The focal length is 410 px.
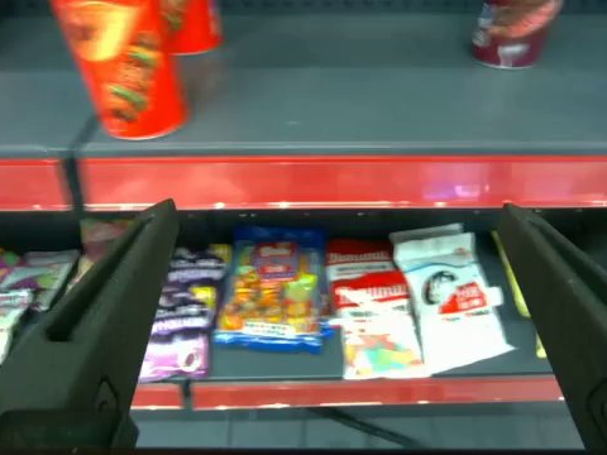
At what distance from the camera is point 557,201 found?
32.4 cm

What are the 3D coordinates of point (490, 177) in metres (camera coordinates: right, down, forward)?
(0.143, -0.038, 0.317)

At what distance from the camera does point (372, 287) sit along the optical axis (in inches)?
26.59

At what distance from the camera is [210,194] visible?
0.32 meters

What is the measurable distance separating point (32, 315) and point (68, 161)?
0.49m

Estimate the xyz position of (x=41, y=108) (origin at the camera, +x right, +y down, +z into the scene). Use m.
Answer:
(-0.231, -0.105, 0.367)

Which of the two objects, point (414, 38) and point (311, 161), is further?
point (414, 38)

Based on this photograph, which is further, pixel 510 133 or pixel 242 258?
pixel 242 258

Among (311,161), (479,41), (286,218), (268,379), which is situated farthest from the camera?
(286,218)

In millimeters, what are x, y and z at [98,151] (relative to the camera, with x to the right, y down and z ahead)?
(-157, -58, 318)

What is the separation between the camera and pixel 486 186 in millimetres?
320

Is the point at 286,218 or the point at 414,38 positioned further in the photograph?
the point at 286,218

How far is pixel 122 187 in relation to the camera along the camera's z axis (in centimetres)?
31.8

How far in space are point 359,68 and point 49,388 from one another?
405 millimetres

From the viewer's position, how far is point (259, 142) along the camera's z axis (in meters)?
0.32

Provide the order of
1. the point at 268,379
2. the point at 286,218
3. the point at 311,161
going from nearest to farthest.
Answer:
the point at 311,161 < the point at 268,379 < the point at 286,218

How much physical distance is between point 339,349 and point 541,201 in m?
0.40

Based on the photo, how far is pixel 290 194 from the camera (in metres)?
0.32

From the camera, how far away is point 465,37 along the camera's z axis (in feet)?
1.55

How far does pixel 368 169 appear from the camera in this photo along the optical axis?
0.31 m

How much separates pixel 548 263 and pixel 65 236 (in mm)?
863

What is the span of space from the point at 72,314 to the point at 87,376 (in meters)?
0.02

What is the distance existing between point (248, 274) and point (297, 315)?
0.11 m
